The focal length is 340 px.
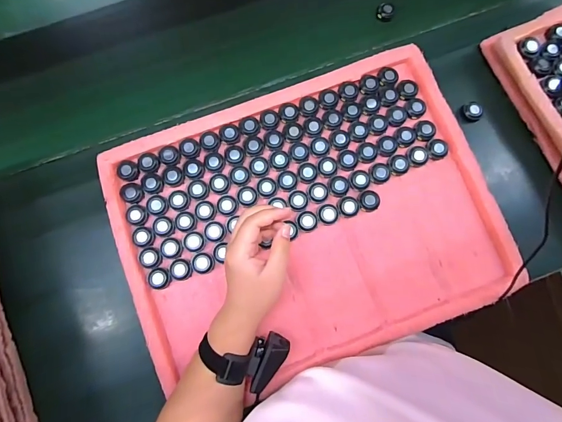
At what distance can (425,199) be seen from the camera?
0.487 m

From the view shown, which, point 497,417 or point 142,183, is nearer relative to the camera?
point 497,417

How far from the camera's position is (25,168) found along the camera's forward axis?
0.501m

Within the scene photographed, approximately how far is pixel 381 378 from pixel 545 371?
61.0cm

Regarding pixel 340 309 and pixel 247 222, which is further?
pixel 340 309

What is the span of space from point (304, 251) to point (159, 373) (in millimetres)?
242

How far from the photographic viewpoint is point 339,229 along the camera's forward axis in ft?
1.569

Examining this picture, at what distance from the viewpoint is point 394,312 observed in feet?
1.519

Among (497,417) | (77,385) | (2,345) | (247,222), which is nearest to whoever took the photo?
(497,417)

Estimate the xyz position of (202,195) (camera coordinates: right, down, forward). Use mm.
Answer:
(-110, -22, 475)

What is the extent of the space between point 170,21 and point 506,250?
66.1 centimetres

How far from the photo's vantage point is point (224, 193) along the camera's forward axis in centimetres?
47.6

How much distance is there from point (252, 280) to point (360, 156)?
0.817ft

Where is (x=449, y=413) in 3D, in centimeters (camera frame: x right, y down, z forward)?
(11.4, 13.6, 23.5)

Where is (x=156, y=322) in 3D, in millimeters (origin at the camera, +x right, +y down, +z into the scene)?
(-163, 145, 448)

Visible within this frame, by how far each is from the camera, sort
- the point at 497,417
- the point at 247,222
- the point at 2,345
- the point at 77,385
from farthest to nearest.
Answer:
the point at 77,385
the point at 2,345
the point at 247,222
the point at 497,417

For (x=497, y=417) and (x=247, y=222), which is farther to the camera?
(x=247, y=222)

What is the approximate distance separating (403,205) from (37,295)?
21.46 inches

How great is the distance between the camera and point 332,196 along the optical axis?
0.479 metres

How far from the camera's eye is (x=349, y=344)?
1.476ft

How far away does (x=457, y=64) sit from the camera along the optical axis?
541 mm

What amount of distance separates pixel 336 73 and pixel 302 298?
1.082 ft

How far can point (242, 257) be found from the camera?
344 mm
